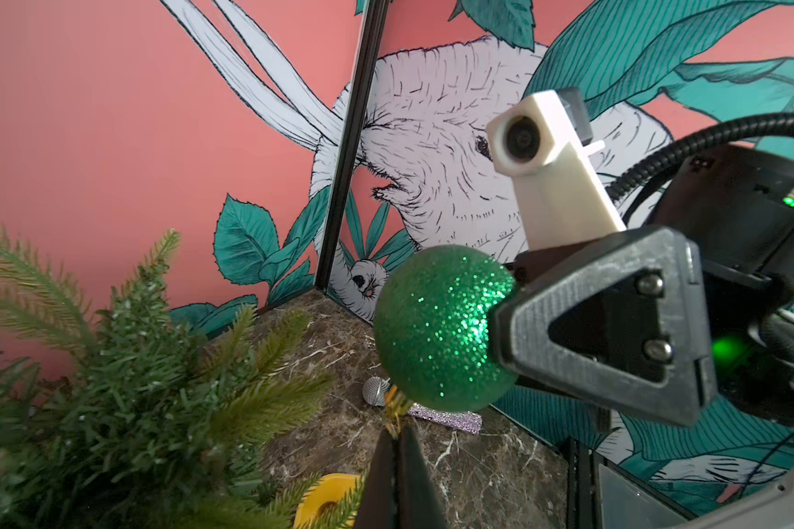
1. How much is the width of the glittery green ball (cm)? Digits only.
3.6
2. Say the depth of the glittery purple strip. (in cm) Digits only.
61.4
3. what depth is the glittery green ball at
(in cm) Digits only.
9.3
